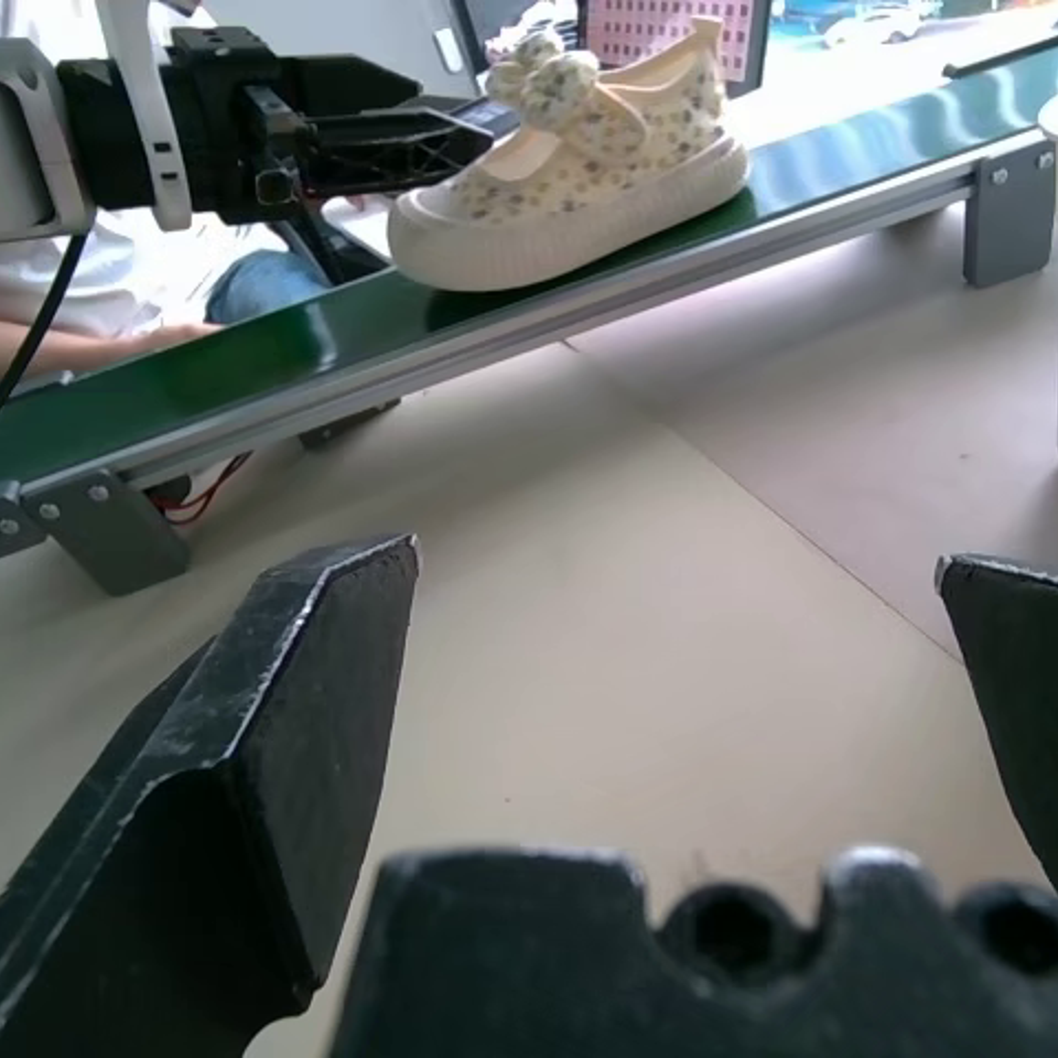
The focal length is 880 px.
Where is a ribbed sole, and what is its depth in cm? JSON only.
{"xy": [446, 254], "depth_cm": 34.3}
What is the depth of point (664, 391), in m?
0.41
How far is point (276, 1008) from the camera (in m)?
0.07
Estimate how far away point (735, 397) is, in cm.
38.9
